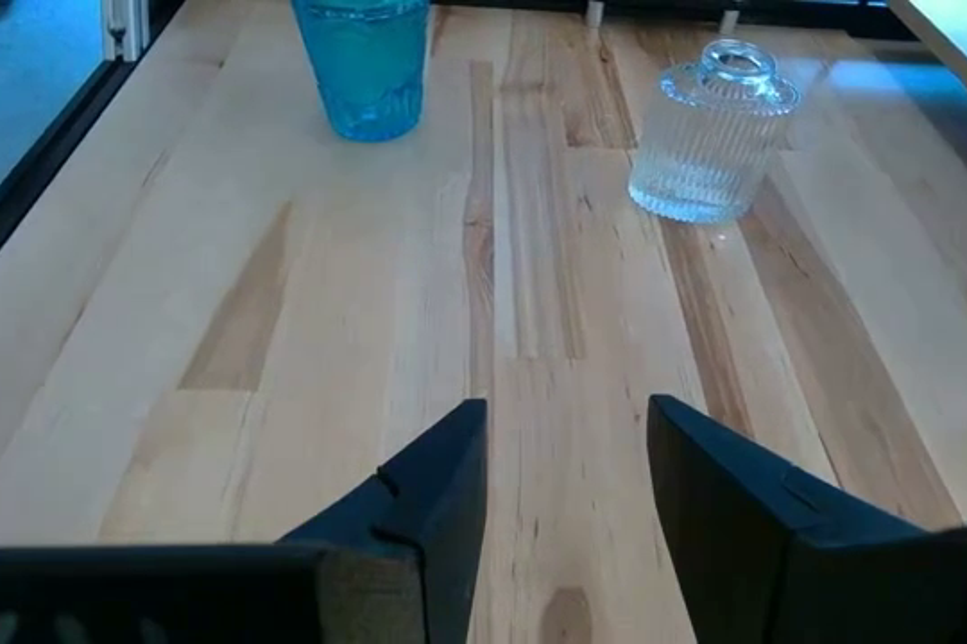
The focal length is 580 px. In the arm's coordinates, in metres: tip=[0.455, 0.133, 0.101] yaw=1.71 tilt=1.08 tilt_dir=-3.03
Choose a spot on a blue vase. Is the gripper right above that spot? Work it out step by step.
Blue vase: pixel (366, 34)
Going straight down, the gripper lands at: (531, 592)
Offset right in the picture ~ -0.083 m
Offset up in the picture ~ 0.238 m
Picture right, in the arm's axes = (cos(yaw), sin(yaw)) = (cos(1.71), sin(1.71)) = (-0.139, 0.990)
Picture up, in the arm's axes = (-sin(yaw), cos(yaw)) = (-0.990, -0.139)
Move = offset right * picture right + offset up * picture up = -0.083 * (-0.139, 0.990) + 0.238 * (-0.990, -0.139) = (-0.224, -0.115) m
Goal = tip + move = (0.455, 0.133) + (-0.224, -0.115) = (0.231, 0.018) m
Distance to move = sqrt((-0.224)**2 + (-0.115)**2) = 0.252 m
Lined up (within 0.02 m)? 0.252 >= 0.02, so no
